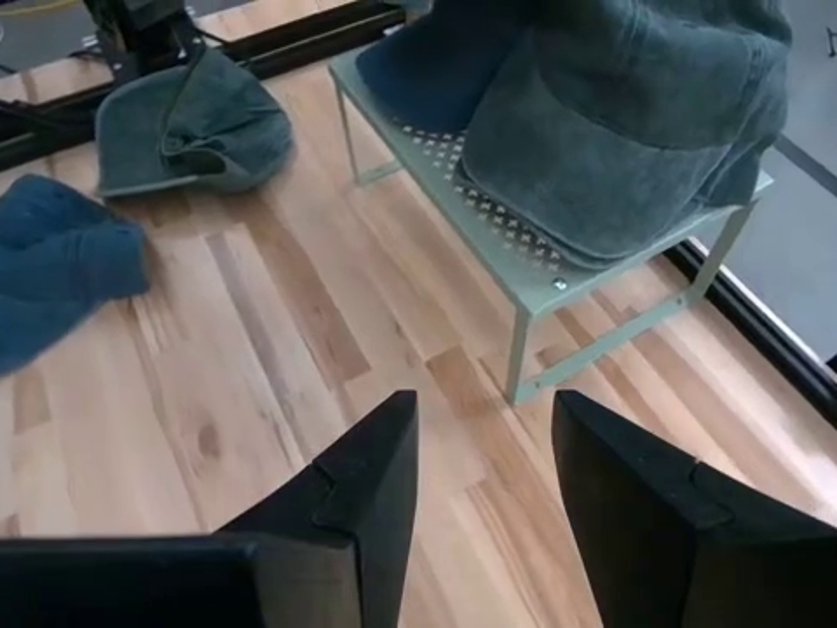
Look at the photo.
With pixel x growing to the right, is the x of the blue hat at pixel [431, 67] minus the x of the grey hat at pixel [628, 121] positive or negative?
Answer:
negative
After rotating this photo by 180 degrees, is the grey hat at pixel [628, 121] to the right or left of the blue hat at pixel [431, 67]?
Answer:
left
